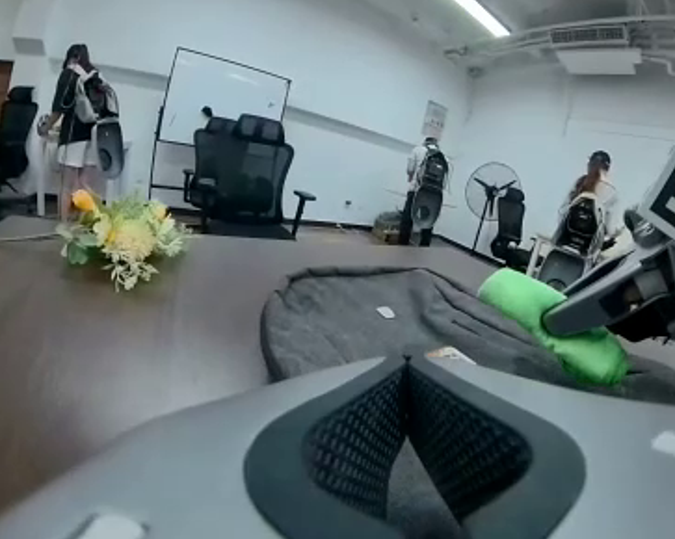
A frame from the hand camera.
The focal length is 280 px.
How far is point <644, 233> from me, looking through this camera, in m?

0.131

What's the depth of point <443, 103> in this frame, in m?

3.648

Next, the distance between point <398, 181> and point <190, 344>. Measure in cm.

411.1

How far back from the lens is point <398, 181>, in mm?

4001

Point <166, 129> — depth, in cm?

232.0

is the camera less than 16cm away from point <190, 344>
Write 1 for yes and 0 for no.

0

